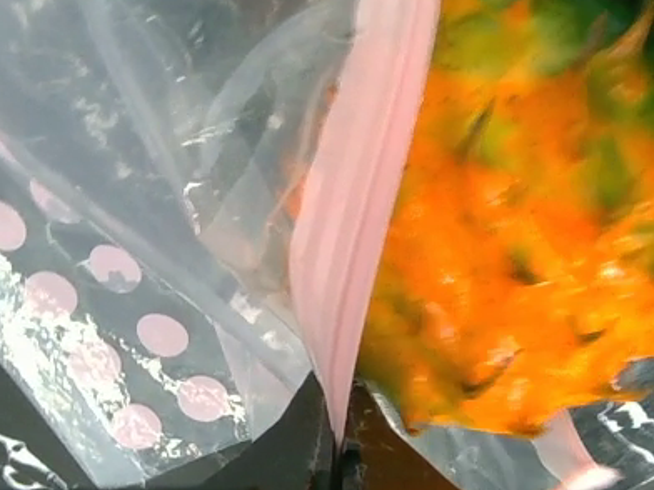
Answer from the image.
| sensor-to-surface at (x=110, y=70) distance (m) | 0.304 |
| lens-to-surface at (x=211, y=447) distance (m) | 0.341 |
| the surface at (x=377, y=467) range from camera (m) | 0.086 |
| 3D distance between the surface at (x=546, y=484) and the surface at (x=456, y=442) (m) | 0.056 |
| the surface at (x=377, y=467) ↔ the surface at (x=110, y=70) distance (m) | 0.265 |
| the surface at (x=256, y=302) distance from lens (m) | 0.320 |
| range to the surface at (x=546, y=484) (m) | 0.327 |
